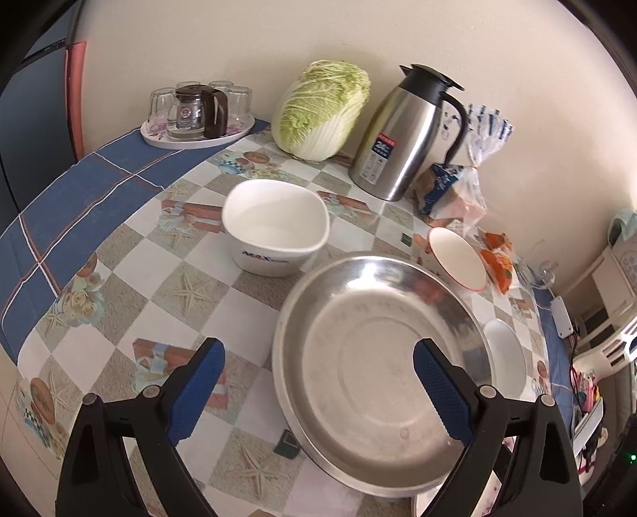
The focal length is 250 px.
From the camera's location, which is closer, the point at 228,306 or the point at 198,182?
the point at 228,306

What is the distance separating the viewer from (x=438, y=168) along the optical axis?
1.329 ft

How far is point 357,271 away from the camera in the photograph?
9.64 inches

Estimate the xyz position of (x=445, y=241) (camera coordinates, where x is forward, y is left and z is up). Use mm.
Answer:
(342, -199, 49)

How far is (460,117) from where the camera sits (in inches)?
11.68

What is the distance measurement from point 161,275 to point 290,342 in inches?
6.30

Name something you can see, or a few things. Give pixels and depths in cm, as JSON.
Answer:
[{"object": "strawberry bowl", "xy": [458, 258], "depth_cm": 34.3}, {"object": "white square bowl", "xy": [274, 226], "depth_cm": 31.1}, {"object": "wide steel basin", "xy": [378, 378], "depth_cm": 20.1}, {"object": "round white bowl", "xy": [506, 357], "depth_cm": 25.4}, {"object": "small pot", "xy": [195, 115], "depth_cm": 35.3}]

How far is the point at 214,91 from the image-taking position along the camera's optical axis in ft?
1.094

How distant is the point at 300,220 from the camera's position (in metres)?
0.294

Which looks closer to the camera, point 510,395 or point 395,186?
point 510,395

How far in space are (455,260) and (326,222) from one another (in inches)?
9.23

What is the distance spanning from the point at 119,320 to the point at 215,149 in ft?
1.152

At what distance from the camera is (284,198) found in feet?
0.930

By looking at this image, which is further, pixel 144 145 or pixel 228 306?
pixel 144 145

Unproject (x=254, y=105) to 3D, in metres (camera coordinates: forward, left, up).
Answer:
(0.503, 0.160, 0.429)

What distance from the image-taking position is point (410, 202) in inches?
18.74

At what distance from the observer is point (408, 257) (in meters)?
0.358

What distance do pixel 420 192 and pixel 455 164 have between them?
102mm
